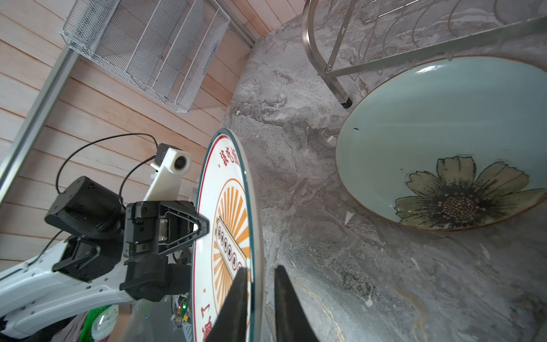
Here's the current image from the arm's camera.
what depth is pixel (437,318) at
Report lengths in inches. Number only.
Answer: 7.2
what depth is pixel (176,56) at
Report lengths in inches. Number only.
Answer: 23.4
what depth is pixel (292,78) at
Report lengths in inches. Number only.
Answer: 19.3
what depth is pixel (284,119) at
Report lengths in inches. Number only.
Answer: 18.0
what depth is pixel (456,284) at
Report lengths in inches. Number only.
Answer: 7.1
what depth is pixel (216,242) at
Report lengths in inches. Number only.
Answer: 8.1
